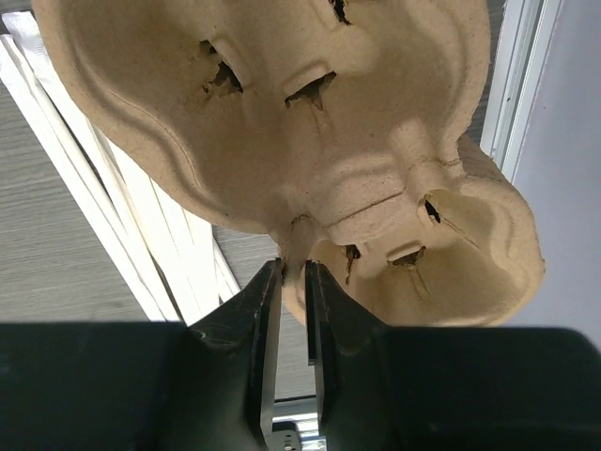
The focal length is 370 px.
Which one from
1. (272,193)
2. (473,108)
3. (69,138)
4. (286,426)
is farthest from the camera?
(286,426)

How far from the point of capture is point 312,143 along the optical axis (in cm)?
12.7

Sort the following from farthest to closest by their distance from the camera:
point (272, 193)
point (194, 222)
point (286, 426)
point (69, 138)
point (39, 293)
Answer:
point (286, 426)
point (39, 293)
point (194, 222)
point (69, 138)
point (272, 193)

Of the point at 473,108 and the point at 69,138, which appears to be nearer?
the point at 473,108

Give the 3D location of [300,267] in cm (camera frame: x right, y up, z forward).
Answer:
(0.0, -1.6, 14.2)

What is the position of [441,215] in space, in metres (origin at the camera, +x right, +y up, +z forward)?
(0.067, 0.005, 0.175)

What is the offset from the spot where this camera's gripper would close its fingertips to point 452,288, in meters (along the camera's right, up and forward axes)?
(0.078, -0.014, 0.035)

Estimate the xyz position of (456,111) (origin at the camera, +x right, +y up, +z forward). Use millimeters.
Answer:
(44, 32, 104)

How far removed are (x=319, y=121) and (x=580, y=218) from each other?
0.587 feet

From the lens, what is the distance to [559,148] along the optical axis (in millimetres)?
219

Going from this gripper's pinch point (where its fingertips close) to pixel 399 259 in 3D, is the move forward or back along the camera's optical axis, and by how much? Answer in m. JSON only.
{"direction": "forward", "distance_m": 0.053}

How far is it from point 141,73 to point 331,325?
8.8 cm

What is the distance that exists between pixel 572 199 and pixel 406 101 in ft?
0.535

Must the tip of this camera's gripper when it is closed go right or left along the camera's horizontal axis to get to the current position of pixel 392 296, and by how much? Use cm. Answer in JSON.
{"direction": "right", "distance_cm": 5.2}

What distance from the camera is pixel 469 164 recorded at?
0.406ft

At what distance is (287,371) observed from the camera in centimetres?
35.2

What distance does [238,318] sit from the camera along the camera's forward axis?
86mm

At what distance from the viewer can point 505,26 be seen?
18.3 centimetres

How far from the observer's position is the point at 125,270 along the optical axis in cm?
25.0

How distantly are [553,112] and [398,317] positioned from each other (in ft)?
0.508

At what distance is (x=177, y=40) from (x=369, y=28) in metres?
0.062

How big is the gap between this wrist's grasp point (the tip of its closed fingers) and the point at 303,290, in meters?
0.010

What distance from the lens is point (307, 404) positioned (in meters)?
0.403

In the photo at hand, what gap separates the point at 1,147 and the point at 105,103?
14.2 cm

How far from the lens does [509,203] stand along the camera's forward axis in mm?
129

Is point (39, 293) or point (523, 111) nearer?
point (523, 111)

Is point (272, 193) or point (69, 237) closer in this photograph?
point (272, 193)
